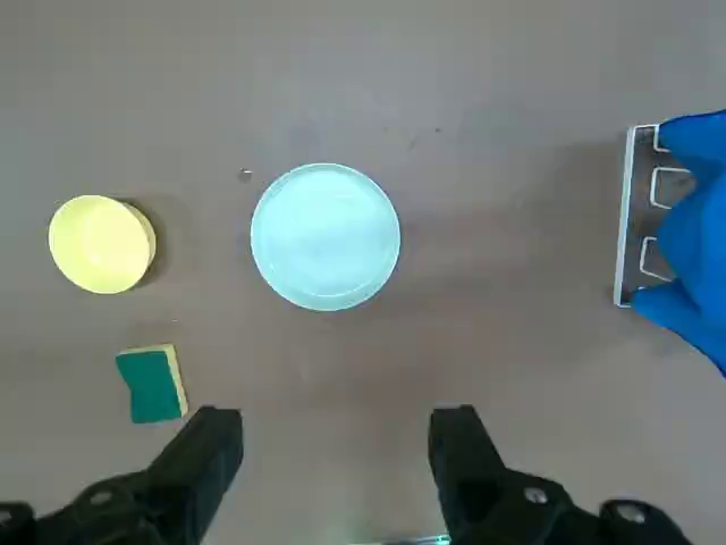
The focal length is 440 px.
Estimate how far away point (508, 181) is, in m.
0.538
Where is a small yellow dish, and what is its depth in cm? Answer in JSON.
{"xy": [102, 241], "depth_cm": 55.4}
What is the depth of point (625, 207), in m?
0.543
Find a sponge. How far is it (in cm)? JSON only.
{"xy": [150, 368], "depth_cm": 57.9}
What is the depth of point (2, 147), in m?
0.531
